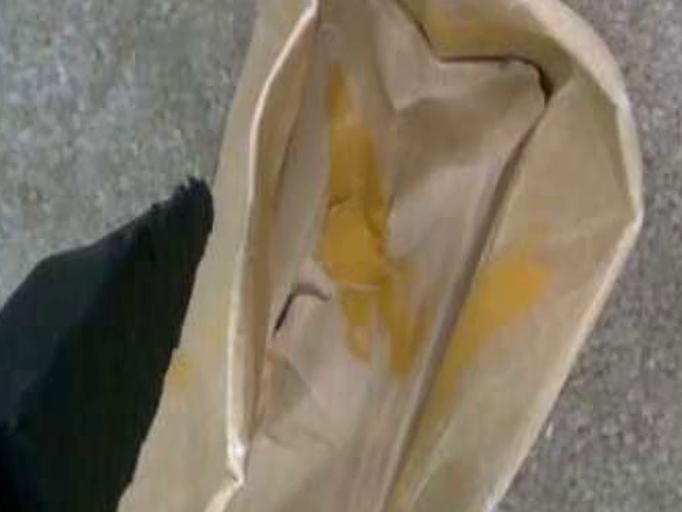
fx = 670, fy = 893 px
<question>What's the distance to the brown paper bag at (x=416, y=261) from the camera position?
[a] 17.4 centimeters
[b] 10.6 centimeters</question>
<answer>a</answer>
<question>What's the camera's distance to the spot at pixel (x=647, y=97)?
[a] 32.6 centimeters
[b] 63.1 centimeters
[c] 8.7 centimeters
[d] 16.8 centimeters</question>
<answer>d</answer>
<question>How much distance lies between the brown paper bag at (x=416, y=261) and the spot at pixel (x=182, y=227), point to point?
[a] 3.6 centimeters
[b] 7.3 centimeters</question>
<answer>b</answer>
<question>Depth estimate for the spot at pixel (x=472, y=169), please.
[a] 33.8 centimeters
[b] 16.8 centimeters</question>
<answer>b</answer>
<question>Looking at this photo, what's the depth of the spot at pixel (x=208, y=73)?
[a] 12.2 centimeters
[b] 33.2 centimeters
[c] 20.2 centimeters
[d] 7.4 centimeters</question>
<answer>c</answer>
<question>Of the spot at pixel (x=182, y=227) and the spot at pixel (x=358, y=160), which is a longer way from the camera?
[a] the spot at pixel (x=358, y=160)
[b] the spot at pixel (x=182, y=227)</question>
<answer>a</answer>
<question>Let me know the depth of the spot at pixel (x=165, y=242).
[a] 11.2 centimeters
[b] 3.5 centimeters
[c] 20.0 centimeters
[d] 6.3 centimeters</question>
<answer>a</answer>
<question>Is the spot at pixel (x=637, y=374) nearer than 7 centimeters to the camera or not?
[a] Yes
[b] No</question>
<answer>b</answer>
